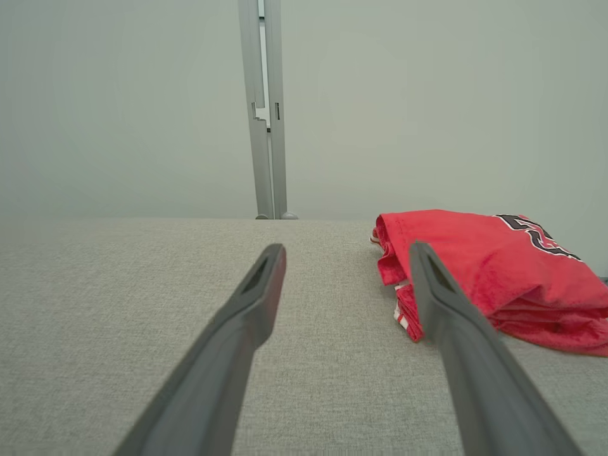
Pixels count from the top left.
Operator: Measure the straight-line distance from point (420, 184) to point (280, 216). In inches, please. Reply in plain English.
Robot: Measured point to point, point (420, 184) and point (280, 216) are 13.9 inches apart.
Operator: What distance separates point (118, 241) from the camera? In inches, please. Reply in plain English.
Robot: The distance between the lens and point (118, 241) is 16.8 inches.
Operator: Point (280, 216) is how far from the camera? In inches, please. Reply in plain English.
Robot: The z-distance from the camera to point (280, 216) is 32.0 inches.
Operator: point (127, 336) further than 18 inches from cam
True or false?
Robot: False
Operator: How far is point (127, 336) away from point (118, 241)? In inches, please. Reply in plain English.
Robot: distance from point (127, 336) to point (118, 241) is roughly 7.5 inches
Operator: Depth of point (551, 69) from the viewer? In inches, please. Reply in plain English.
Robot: The depth of point (551, 69) is 22.9 inches.
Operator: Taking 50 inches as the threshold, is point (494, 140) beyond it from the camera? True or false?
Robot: False
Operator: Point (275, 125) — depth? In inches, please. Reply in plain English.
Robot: Relative to the camera, point (275, 125) sits at a depth of 27.9 inches.
